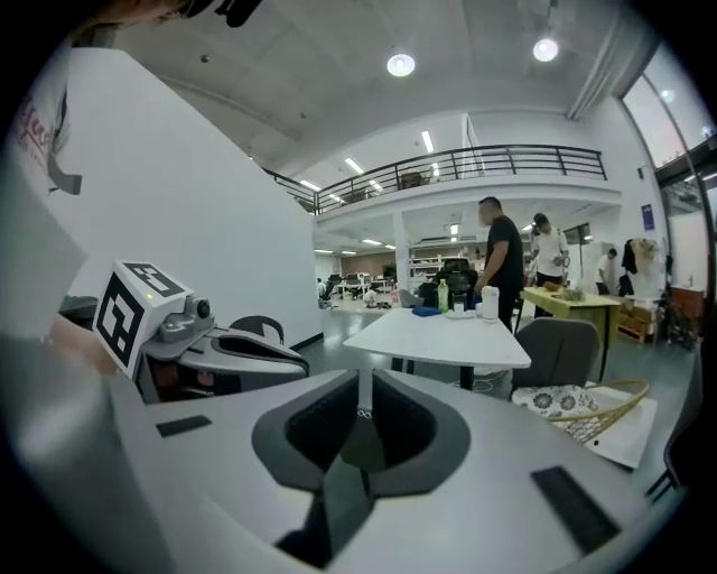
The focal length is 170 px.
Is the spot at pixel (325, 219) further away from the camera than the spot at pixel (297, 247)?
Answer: yes
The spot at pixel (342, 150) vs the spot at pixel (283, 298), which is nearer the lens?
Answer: the spot at pixel (283, 298)
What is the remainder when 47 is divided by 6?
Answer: The remainder is 5.
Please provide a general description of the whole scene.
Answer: The photo shows a spacious, high-ceilinged indoor workspace with white walls and a railed mezzanine, seen through a wide-angle lens with a gripper in the foreground. A white table holding a green bottle and other items stands near the centre, with a grey chair and a basket-like object beside it. Several people are standing farther back, near a yellowish-green table and other furniture.
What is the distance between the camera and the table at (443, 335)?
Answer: about 0.68 m
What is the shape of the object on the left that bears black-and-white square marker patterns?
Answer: The object is shaped like a cube.
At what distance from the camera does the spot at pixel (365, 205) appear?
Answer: about 3.85 m
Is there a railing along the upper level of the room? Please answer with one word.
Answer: Yes
